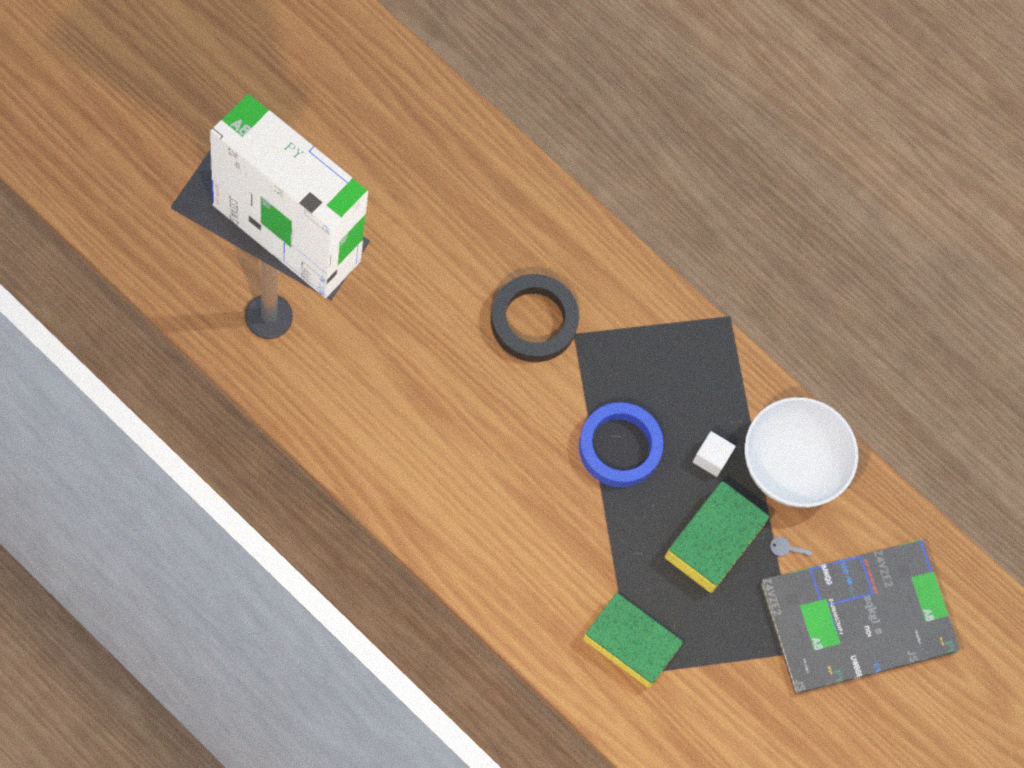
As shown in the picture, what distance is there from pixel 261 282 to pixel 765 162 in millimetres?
1406

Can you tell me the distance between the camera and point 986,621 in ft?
10.439

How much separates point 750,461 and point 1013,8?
1.552 meters

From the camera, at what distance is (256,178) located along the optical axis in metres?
2.761

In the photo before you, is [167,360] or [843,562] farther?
[167,360]

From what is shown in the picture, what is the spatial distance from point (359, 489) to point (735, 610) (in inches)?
19.29

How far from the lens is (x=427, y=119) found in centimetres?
333.7

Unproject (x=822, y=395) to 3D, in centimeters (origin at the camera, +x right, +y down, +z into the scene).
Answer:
(50.6, 1.9, 414.8)

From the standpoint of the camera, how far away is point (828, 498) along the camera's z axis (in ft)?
10.396

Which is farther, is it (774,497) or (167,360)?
(167,360)

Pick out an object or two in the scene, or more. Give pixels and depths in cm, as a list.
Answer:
- book (859,616): 315.4 cm
- box (287,195): 273.4 cm

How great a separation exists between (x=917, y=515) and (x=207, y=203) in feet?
3.227

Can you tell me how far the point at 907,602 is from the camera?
10.386 feet

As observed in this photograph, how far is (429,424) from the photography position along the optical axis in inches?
125.89

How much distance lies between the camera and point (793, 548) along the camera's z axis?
3.186 m

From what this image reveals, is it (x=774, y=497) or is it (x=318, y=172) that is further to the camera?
(x=774, y=497)

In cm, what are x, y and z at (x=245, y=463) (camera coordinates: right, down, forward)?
(-42.1, 12.5, 401.6)

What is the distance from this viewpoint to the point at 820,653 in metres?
3.133
